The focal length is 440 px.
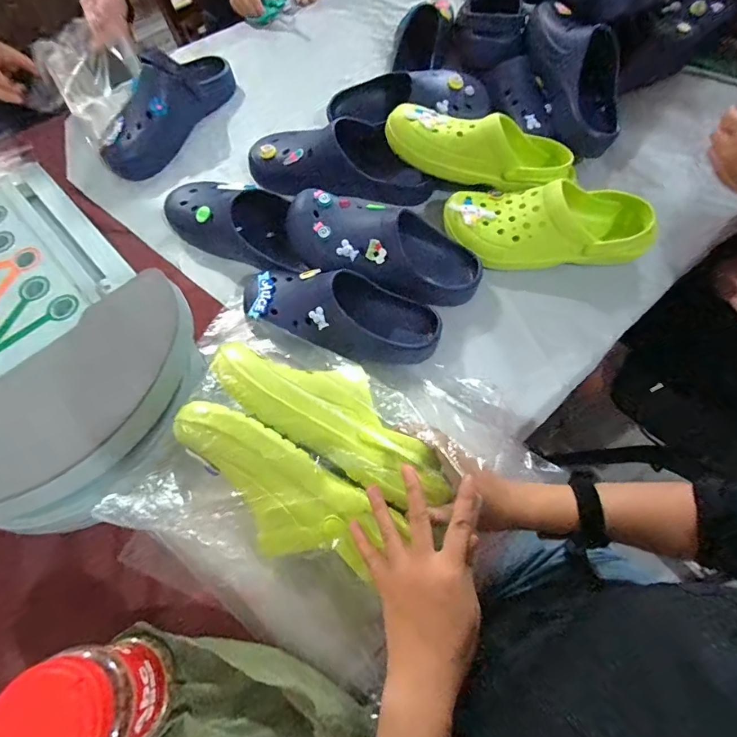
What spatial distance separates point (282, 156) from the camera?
0.648m

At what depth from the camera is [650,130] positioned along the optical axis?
2.288ft

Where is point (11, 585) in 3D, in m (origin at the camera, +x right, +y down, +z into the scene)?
(-0.387, 0.236, 0.492)

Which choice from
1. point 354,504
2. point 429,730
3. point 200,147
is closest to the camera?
point 429,730

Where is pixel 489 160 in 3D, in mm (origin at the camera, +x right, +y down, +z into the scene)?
(166, -283, 588)

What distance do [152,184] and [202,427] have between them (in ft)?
1.584

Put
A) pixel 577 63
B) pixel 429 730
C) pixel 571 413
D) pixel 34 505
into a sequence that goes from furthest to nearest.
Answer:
1. pixel 571 413
2. pixel 577 63
3. pixel 34 505
4. pixel 429 730

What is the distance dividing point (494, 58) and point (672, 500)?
0.669m

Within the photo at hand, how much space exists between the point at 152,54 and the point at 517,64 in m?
0.564

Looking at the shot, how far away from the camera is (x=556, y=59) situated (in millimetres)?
609

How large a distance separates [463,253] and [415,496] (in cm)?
34.7

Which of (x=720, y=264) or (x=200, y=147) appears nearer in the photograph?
(x=720, y=264)

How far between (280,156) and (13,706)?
0.654 metres

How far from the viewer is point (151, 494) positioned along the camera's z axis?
43.2 centimetres

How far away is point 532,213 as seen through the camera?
569 mm

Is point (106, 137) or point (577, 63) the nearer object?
point (577, 63)

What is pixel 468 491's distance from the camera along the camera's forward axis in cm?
36.6

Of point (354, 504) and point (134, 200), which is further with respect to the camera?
point (134, 200)

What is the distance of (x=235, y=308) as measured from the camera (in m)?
0.614

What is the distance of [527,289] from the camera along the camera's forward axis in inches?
23.58

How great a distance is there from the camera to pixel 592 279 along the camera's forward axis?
23.16 inches

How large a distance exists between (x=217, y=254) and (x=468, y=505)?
1.633ft

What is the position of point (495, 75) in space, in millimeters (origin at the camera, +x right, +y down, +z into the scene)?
(200, -460, 675)
